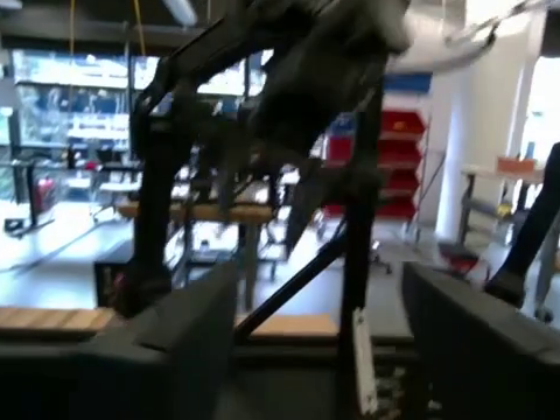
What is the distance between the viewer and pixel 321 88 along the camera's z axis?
1.017ft

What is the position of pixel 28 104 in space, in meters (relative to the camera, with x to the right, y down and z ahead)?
(-2.487, -1.045, 3.757)

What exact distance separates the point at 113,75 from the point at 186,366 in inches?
166.40

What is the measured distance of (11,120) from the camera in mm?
3753

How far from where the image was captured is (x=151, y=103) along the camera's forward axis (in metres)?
0.513

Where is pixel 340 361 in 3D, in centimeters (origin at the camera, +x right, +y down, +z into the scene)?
(11.2, 28.1, 69.7)

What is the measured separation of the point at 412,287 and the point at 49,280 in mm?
3315

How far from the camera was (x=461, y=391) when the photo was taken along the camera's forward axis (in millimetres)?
78

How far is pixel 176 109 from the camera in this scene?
1.625ft

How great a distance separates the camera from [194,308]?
0.248 ft

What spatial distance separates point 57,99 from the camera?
3762mm

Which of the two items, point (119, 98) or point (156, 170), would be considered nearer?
point (156, 170)

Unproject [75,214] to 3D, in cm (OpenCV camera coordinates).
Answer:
(-211.0, 4.3, 391.5)

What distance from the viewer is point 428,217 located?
4.103 meters

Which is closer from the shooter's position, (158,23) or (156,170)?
(156,170)

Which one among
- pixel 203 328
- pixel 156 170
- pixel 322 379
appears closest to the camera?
pixel 203 328

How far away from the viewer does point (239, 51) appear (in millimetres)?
404

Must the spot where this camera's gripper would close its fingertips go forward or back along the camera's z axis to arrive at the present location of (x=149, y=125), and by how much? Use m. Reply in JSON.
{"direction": "forward", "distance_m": 0.402}

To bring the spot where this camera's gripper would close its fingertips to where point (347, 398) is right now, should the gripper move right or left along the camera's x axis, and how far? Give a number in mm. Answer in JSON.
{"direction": "right", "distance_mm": 100}

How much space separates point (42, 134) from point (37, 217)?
32.95 inches

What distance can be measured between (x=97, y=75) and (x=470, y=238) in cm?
396.7

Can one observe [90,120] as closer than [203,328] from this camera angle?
No

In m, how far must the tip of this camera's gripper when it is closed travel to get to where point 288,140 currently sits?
0.232

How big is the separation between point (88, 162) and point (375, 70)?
408.9 cm

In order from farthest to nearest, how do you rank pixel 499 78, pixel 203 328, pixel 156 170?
pixel 499 78 → pixel 156 170 → pixel 203 328

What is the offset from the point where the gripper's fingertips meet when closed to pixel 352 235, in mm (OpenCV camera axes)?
(111, 23, 527)

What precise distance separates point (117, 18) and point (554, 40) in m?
4.080
